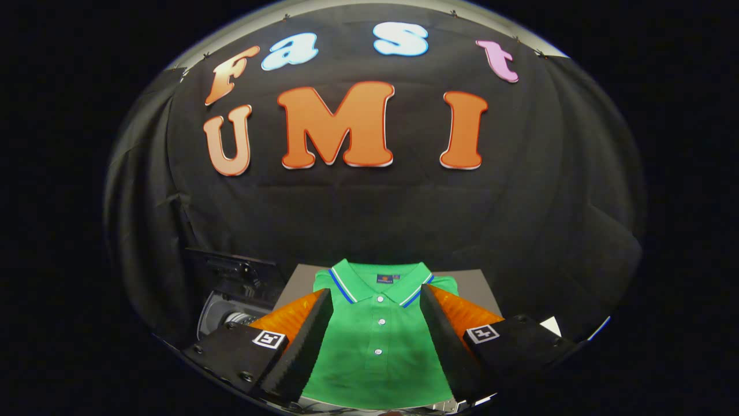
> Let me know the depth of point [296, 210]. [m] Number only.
0.68
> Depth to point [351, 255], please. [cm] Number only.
77
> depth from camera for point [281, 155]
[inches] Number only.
23
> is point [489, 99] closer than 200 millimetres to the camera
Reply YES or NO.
NO
